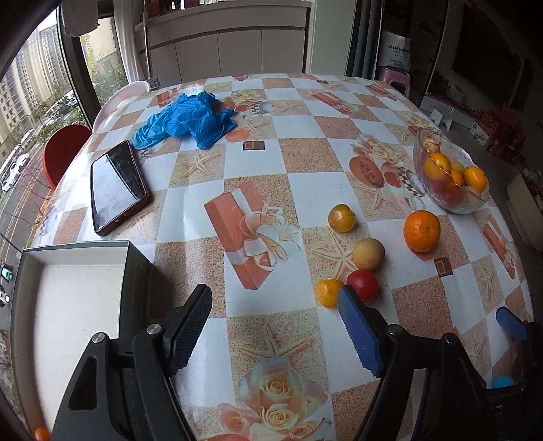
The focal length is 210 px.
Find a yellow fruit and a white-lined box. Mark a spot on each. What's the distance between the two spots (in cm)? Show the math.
Yellow fruit: pixel (342, 218), depth: about 16.1 cm
White-lined box: pixel (136, 268), depth: about 12.8 cm
Gap in the image plane: about 15.9 cm
Depth gap = 16.1 - 12.8 = 3.3 cm
Total distance = sqrt(gap in the image plane^2 + depth gap^2) = sqrt(15.9^2 + 3.3^2) = 16.2 cm
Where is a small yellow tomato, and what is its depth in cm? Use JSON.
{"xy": [328, 292], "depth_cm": 13.2}
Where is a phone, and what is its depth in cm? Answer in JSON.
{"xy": [115, 187], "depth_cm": 19.2}
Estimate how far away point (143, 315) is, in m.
0.125
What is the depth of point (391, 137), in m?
0.267
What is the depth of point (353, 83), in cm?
39.0
